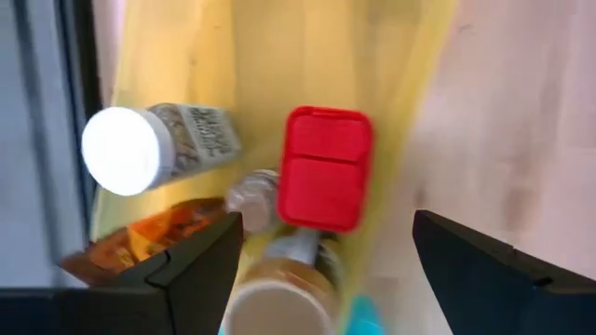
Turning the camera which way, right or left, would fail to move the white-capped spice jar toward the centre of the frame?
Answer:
Right
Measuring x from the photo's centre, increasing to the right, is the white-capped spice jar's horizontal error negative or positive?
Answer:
Negative
